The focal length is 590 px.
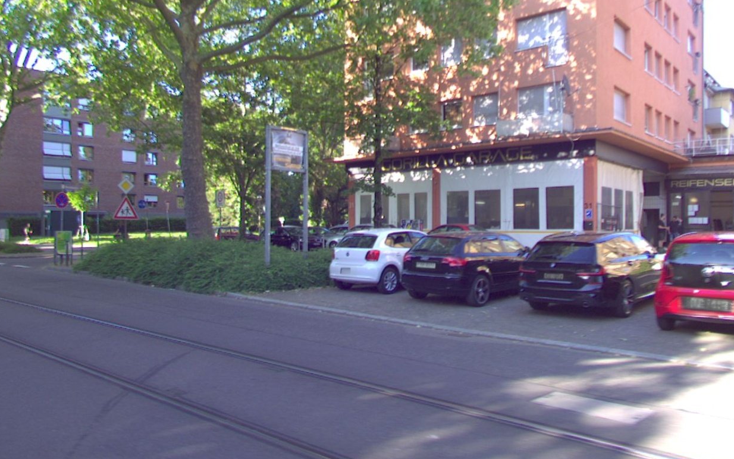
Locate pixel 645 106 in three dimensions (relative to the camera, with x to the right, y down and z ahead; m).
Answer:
(12.72, -5.47, 26.58)

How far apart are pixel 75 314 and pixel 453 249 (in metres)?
6.80

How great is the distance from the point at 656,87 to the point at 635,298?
2157 centimetres

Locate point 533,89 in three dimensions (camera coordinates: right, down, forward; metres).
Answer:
(6.82, -5.54, 23.83)

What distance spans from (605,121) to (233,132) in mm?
16484

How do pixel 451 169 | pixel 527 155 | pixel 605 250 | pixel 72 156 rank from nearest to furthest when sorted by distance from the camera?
pixel 605 250, pixel 527 155, pixel 451 169, pixel 72 156

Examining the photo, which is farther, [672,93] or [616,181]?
[672,93]

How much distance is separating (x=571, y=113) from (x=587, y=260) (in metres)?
14.0

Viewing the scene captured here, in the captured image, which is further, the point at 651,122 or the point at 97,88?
the point at 97,88

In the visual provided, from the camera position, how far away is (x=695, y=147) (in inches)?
1182

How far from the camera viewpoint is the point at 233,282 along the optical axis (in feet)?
46.5

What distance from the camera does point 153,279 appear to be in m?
16.3

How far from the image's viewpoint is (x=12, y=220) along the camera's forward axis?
219ft

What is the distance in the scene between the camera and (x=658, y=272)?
878 cm

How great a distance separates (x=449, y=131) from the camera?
24.7 meters

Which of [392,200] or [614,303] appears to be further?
[392,200]

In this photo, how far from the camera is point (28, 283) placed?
53.1 feet

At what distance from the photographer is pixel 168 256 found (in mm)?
16212

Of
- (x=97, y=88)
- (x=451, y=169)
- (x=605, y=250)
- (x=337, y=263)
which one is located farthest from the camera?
(x=97, y=88)

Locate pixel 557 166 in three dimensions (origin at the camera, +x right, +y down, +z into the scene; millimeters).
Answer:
(7516, -2442, 23147)

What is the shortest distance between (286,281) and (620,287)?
768 cm

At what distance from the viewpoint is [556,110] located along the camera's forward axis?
23.1 m

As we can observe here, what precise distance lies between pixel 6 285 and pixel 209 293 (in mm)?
5416
